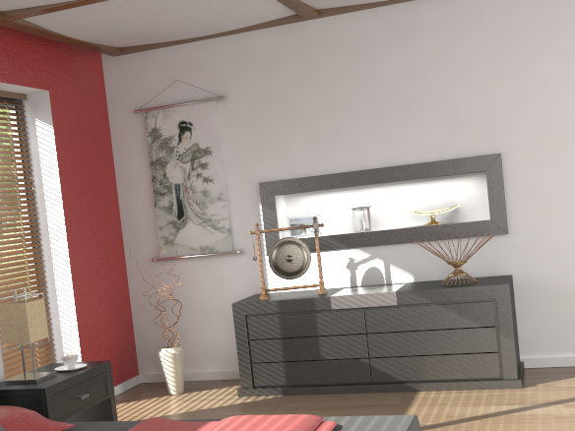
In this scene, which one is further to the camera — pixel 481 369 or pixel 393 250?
pixel 393 250

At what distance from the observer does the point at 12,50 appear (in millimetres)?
5249

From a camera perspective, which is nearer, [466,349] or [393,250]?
[466,349]

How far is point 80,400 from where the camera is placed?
454cm

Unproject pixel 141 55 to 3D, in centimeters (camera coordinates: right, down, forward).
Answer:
(-105, -115, 628)

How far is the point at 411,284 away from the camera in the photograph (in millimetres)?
5601

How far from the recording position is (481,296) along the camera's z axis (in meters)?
5.15

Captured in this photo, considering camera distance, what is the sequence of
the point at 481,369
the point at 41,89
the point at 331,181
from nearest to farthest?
the point at 481,369 → the point at 41,89 → the point at 331,181

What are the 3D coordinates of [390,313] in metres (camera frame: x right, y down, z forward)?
(0.62, 0.59, 5.29)

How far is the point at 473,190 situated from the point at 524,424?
2.00m

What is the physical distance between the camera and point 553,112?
5538 mm

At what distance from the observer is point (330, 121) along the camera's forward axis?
5921 millimetres

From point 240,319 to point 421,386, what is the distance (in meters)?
1.20

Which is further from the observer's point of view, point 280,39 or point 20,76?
point 280,39

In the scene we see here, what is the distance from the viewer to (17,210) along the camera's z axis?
18.1ft

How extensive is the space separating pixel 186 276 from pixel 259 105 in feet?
4.32

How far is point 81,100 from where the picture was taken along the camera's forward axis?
236 inches

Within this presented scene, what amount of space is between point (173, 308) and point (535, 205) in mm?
2576

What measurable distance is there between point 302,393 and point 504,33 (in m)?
2.56

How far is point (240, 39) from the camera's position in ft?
19.9

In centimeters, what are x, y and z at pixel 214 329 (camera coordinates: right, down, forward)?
(-53, 82, 621)

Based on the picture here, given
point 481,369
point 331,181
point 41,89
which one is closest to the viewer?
point 481,369

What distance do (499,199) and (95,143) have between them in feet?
9.08
